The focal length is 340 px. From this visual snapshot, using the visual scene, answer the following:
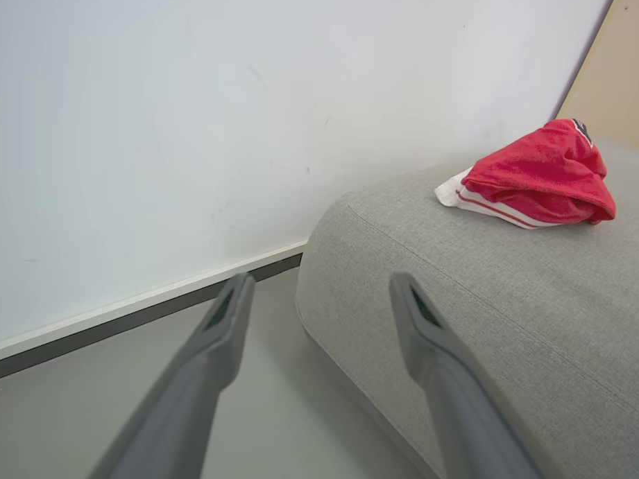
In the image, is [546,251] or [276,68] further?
[276,68]

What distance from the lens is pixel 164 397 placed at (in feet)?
0.204

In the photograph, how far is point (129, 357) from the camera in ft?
1.877

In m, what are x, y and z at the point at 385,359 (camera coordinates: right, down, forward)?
(0.082, 0.149, 0.413)

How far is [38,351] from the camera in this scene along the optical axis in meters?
0.523

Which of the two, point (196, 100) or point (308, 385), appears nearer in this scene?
point (196, 100)

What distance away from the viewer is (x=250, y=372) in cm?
58.6

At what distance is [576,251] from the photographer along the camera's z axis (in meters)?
0.374

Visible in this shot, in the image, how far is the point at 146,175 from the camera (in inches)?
19.85

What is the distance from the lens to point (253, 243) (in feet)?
2.351

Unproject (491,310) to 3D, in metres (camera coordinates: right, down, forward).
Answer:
(0.172, 0.071, 0.334)

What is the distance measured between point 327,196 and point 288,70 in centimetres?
29.6

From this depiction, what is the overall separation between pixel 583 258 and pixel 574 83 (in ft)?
4.227

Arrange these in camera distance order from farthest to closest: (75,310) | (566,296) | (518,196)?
(75,310)
(518,196)
(566,296)

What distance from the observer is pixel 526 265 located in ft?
1.176

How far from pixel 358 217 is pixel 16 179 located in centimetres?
43.0

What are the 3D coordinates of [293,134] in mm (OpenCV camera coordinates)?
(-47, -195, 640)

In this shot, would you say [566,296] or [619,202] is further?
[619,202]

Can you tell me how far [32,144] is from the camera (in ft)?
1.300

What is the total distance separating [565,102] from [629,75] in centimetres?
20.3

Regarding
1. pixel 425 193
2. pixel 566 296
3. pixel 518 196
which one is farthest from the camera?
pixel 425 193

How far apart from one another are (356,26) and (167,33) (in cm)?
33.2

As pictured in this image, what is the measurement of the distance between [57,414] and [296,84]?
0.646 meters
